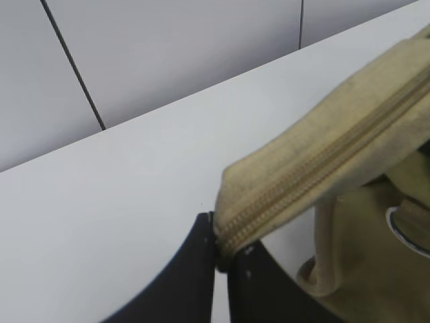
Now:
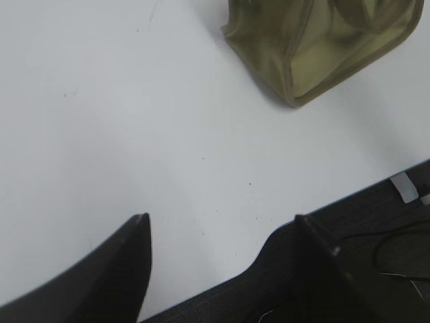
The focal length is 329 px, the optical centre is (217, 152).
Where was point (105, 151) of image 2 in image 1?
out of view
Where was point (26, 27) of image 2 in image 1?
out of view
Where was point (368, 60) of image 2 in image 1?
out of view
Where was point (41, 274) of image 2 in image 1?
out of view
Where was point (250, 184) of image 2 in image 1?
out of view
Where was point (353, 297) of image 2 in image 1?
on the gripper
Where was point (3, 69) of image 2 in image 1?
out of view
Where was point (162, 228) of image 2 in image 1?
out of view
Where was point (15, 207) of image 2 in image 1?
out of view
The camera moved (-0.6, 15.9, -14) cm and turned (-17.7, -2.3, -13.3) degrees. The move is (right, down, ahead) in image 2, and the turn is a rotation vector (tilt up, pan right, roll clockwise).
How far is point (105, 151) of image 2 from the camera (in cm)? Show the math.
In image 1: out of view, so can't triangulate
Estimated depth ≈ 34.6 cm
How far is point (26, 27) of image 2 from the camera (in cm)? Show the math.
In image 1: out of view, so can't triangulate
Estimated depth ≈ 42.2 cm
